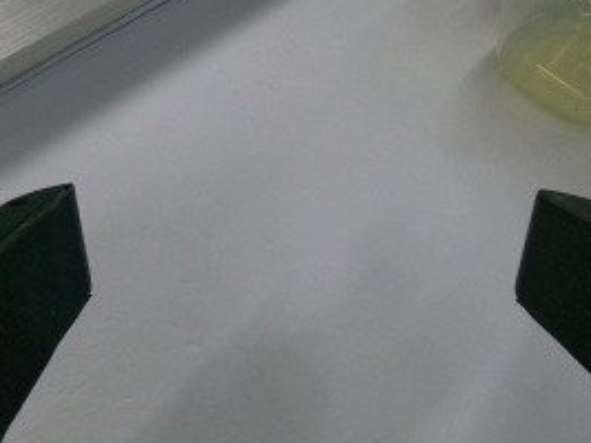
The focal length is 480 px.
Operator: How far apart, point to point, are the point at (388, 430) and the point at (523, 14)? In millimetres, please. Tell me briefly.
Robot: 210 mm
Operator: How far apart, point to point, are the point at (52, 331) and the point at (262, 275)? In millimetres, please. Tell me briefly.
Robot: 82 mm
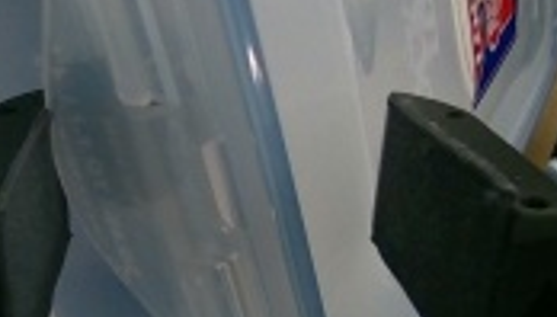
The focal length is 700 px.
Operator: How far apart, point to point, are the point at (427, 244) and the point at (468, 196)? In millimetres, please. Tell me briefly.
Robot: 13 mm
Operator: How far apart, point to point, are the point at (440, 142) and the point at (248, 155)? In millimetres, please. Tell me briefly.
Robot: 25 mm
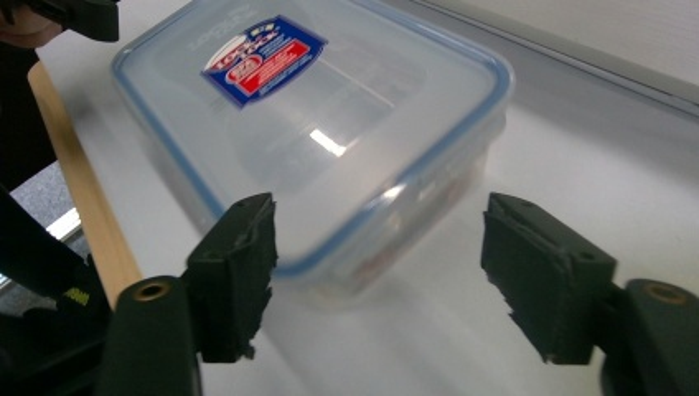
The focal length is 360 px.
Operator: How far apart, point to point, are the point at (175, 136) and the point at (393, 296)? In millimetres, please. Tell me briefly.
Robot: 127 mm
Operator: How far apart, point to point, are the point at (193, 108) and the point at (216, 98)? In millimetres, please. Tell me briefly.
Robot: 12 mm
